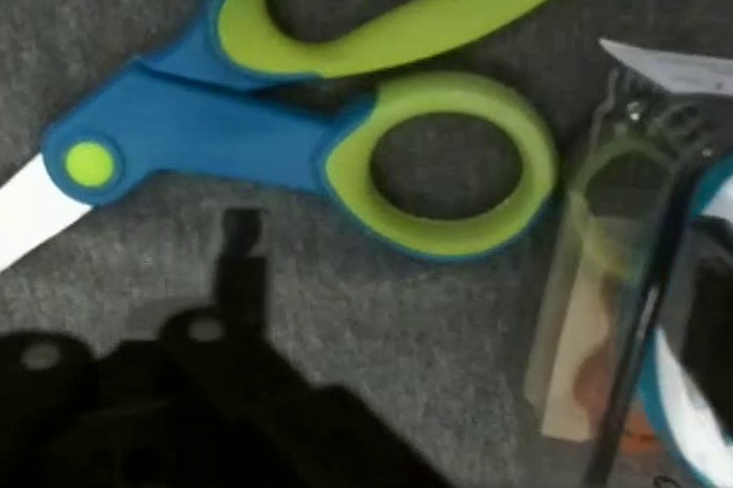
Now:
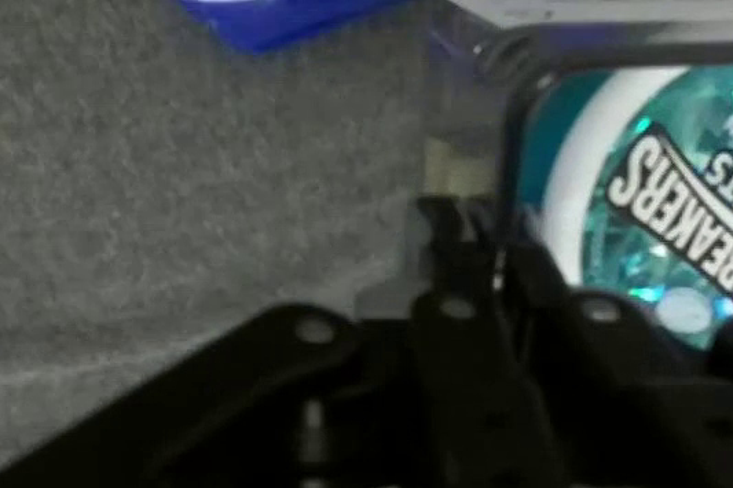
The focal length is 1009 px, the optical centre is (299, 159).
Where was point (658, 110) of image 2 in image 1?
moved
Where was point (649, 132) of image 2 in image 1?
moved
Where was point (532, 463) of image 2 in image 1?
on the gripper
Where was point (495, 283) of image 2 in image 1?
on the gripper
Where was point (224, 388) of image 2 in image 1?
on the gripper
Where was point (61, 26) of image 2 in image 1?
out of view
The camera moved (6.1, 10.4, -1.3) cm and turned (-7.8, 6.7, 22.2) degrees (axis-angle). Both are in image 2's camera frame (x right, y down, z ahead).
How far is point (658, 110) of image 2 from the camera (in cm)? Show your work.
Same point in image 1: it moved, so can't triangulate
Depth ≈ 16.2 cm
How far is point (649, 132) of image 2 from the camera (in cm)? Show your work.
Same point in image 1: it moved, so can't triangulate
Depth ≈ 16.3 cm
